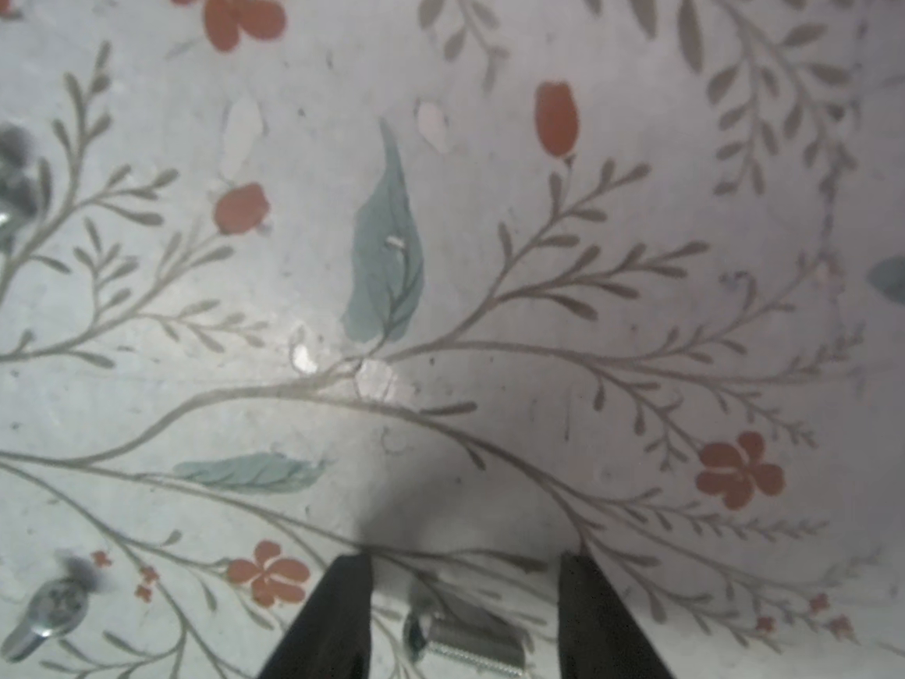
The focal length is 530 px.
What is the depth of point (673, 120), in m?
0.075
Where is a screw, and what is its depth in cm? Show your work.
Location: (486, 645)
Endpoints: (404, 629), (524, 648)
Size in the image = √((524 − 404)² + (648 − 629)²) = 121 px
Physical size ≈ 2.4 cm
Distance from the camera = focal length × physical size / size in the image = 530 × 2.4 / 121 = 10.5 cm
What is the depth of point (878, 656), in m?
0.099
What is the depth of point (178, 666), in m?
0.113
